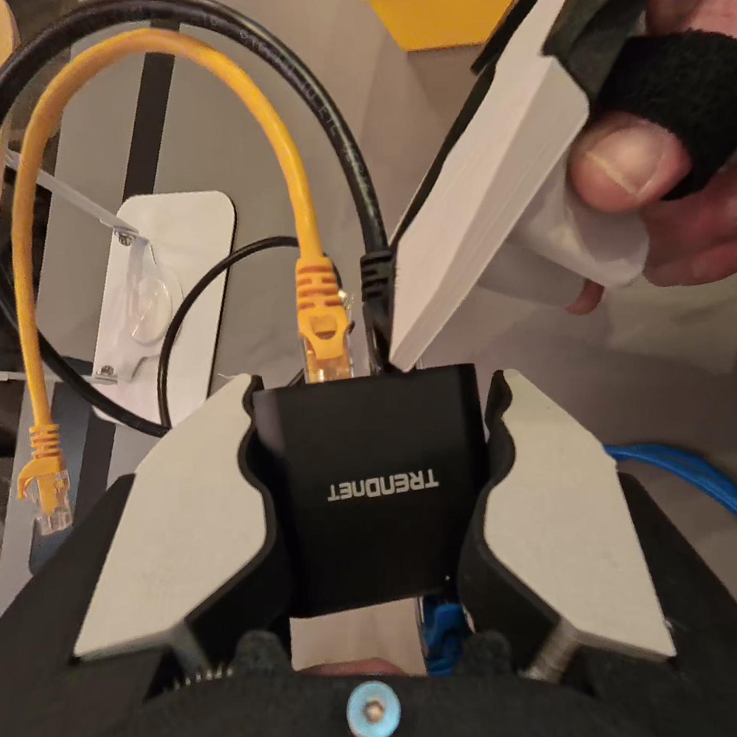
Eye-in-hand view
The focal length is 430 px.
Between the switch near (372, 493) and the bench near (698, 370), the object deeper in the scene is the bench.
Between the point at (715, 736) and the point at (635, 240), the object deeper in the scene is the point at (635, 240).
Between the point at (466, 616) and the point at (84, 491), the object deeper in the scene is the point at (84, 491).
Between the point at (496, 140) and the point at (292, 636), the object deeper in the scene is the point at (292, 636).
